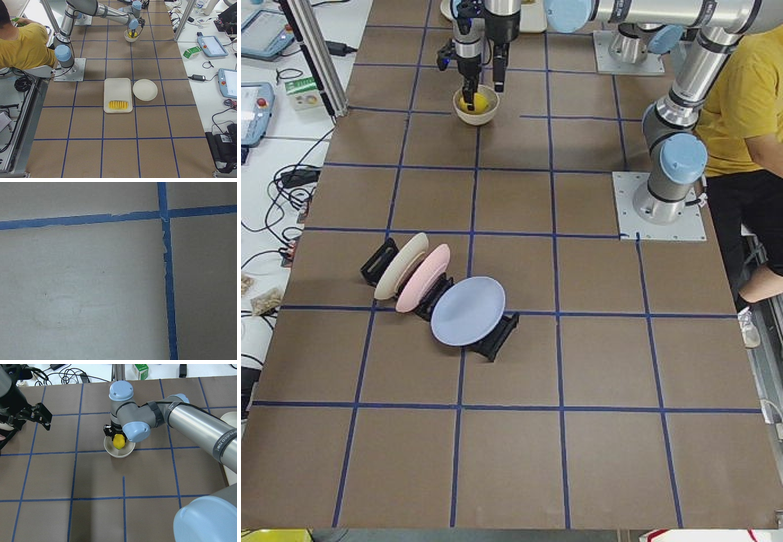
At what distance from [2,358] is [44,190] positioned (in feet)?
0.70

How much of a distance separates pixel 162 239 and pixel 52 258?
0.13 meters

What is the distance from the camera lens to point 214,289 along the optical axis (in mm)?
485

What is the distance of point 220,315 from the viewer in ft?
1.60

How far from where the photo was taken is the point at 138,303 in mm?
491

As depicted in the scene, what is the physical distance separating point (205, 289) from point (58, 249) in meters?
0.18

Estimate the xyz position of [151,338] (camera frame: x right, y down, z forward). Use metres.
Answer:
(0.041, 0.083, 0.496)

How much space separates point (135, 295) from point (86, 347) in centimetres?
8.8

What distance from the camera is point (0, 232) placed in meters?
0.49

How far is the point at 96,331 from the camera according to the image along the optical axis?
498 mm

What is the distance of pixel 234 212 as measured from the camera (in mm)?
471

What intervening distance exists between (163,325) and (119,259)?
0.321 feet

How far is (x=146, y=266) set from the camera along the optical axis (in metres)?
0.48

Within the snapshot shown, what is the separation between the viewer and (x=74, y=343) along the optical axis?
50.1 cm

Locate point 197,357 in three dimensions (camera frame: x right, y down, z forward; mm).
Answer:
(97, 107, 497)

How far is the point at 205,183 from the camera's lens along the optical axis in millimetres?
468

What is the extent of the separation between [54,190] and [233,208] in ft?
0.69

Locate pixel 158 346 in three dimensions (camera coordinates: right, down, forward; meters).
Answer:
(0.049, 0.093, 0.497)
